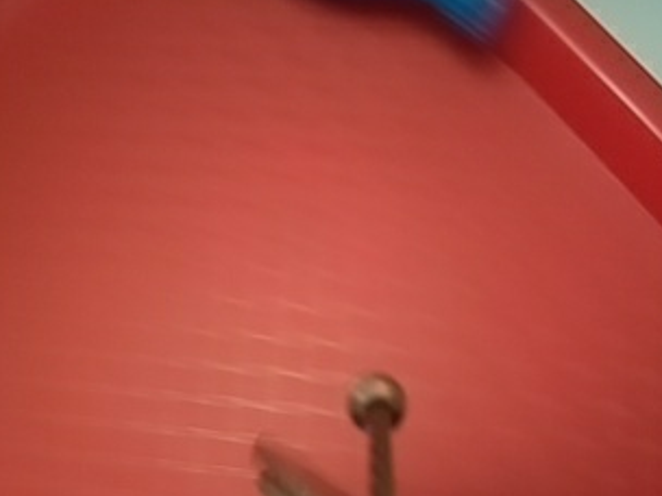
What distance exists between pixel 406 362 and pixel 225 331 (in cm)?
4.6

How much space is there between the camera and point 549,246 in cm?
18.1

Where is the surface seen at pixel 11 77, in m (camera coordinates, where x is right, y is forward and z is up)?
(-0.088, 0.204, 0.047)

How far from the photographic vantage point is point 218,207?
0.622 ft

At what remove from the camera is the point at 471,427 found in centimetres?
17.0

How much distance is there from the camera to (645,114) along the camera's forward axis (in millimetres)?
170

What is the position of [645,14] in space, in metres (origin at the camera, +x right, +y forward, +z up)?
(0.086, 0.198, 0.065)

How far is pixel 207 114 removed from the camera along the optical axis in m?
0.196

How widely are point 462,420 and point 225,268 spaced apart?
0.232 ft

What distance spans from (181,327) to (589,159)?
0.113 m

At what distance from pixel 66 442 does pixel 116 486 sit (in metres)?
0.017

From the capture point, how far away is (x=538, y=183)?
7.29 inches

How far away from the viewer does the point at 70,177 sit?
0.195m

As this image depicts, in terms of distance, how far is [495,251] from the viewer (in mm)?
181

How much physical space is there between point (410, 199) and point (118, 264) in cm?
7.7

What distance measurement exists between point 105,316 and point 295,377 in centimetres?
5.1

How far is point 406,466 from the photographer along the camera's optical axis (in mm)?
168

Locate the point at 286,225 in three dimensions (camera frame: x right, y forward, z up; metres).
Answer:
(-0.012, 0.187, 0.006)
